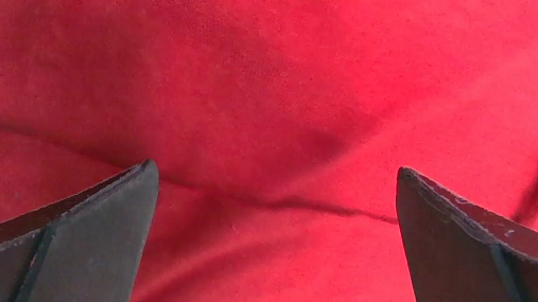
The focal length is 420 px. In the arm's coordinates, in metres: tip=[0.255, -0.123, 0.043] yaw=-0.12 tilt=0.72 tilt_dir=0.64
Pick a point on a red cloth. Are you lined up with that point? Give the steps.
Red cloth: pixel (289, 35)
Where the gripper would land, going straight down: (237, 142)
Error right in the image: about 0.023 m
Error up in the image: about 0.043 m
Image right, in the arm's axes = (cos(yaw), sin(yaw)) = (cos(-0.12), sin(-0.12)) = (0.993, -0.120)
Image up, in the arm's axes = (-sin(yaw), cos(yaw)) = (0.120, 0.993)
Move = error right * image right + error up * image up = 0.023 * (0.993, -0.120) + 0.043 * (0.120, 0.993) = (0.028, 0.040) m
New position = tip + move = (0.255, -0.123) + (0.028, 0.040) = (0.283, -0.083) m
Distance to move = sqrt(0.028^2 + 0.040^2) = 0.049 m
Lined up (within 0.02 m)? 0.049 >= 0.02, so no
